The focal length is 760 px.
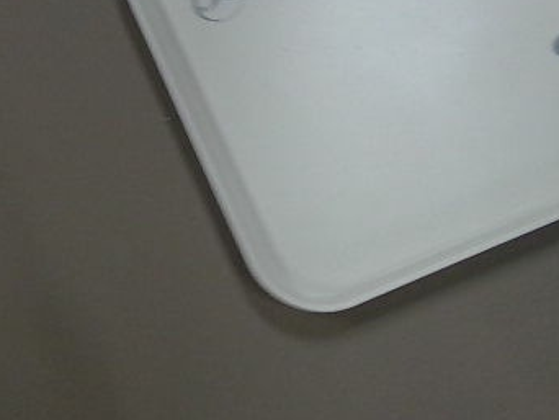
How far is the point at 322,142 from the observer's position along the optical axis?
36.6cm

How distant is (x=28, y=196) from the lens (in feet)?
1.163

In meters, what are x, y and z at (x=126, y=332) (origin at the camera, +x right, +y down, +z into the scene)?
(-0.068, 0.054, 0.337)

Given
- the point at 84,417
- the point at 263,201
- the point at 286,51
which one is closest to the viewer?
the point at 84,417

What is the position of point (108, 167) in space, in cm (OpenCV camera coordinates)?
(-8.1, -2.0, 36.0)

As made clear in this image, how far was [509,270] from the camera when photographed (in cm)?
35.1

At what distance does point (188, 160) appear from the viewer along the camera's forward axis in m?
0.362

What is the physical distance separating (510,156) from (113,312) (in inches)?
7.92

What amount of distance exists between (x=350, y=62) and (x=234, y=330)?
145mm

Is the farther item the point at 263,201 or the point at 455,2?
the point at 455,2

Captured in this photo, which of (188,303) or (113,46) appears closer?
(188,303)

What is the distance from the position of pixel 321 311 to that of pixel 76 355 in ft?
0.358

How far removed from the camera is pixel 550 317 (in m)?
0.345

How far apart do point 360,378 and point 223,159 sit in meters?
0.119

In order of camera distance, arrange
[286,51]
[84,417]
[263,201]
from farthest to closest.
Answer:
[286,51], [263,201], [84,417]

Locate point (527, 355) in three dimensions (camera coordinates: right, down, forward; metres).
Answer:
(0.111, 0.065, 0.340)

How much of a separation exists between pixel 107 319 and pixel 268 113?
0.123 metres

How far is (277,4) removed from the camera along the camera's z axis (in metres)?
0.389

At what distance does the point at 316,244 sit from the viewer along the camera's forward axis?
0.351m

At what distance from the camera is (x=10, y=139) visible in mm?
363

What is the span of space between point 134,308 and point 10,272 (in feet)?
0.193

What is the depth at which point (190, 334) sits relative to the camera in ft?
1.108

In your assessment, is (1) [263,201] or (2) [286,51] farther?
(2) [286,51]
